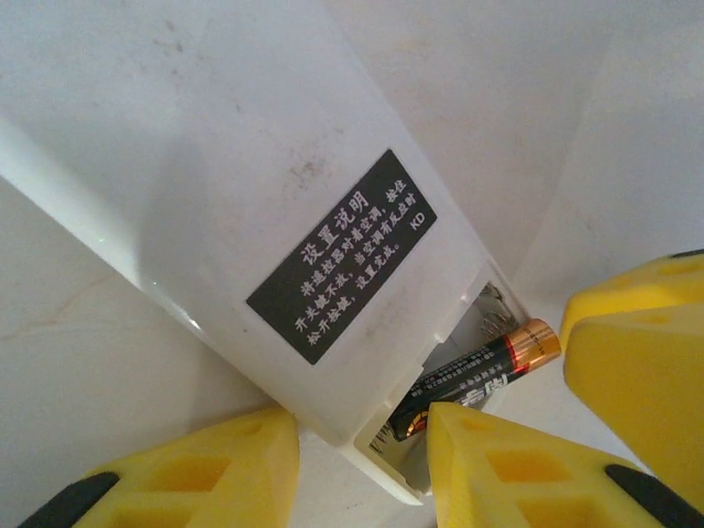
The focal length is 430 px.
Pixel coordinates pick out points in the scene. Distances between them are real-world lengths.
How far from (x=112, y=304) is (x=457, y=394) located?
0.231ft

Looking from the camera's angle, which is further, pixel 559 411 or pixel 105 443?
pixel 559 411

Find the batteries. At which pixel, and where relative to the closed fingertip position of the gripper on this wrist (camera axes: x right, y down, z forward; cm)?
(485, 374), offset (2.8, -1.0, 0.2)

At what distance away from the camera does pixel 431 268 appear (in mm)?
86

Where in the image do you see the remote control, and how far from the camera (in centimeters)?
[253,198], 6.5 centimeters

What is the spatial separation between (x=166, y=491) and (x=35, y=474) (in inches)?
1.08

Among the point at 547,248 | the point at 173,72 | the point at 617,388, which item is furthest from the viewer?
the point at 547,248

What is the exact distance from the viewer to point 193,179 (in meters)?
0.061

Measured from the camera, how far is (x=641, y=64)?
14.9cm

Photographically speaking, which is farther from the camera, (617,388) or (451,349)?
(451,349)

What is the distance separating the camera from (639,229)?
160mm

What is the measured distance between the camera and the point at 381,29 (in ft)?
0.310

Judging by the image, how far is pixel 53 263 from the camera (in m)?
0.069

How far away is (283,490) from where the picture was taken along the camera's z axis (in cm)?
8.4

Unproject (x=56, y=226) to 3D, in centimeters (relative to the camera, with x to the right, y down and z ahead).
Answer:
(-4.7, -0.6, 6.8)

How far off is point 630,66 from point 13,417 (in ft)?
0.626

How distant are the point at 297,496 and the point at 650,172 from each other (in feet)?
0.536

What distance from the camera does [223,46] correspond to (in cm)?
6.1

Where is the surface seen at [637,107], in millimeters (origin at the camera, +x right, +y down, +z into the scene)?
(100, -55, 150)
